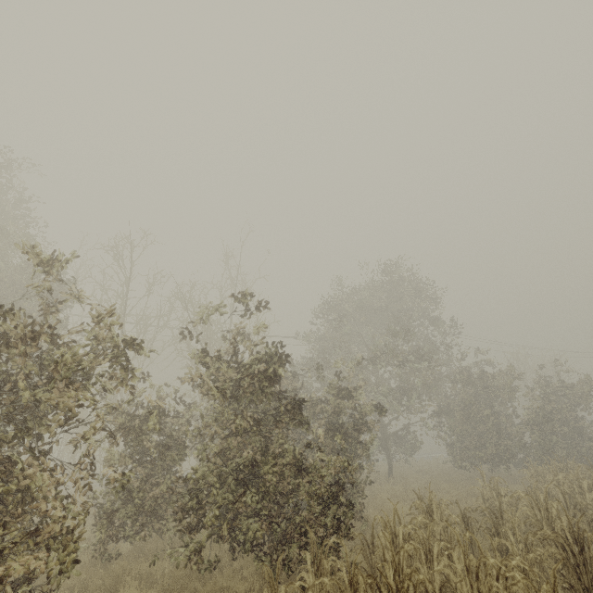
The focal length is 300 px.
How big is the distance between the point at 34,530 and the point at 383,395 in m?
14.9

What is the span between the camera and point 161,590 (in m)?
6.11

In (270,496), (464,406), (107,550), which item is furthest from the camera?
(464,406)

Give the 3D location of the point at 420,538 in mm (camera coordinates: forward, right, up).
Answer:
(5355, 2234, -4376)

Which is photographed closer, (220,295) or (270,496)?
(270,496)

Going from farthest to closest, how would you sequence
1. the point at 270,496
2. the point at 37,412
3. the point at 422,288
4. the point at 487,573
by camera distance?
the point at 422,288
the point at 270,496
the point at 37,412
the point at 487,573

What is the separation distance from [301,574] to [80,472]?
3835 mm

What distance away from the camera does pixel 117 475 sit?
477cm

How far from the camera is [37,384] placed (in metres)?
4.17

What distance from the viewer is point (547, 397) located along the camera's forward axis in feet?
53.0

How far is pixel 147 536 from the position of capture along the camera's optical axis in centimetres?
779

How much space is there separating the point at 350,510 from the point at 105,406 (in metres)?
5.30

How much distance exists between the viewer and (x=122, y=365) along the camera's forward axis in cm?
509

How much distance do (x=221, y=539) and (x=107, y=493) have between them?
345 centimetres

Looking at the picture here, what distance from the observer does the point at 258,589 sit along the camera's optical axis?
615 centimetres

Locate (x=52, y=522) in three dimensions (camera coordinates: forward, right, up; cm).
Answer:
(396, -326, -301)

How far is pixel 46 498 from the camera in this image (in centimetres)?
476

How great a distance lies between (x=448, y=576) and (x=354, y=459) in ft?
15.4

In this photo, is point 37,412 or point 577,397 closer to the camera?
point 37,412

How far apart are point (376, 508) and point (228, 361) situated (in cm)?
1067

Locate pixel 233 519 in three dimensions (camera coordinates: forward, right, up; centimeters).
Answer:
(632, -135, -475)

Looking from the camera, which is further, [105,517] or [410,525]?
[105,517]

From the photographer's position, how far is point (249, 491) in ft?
20.1
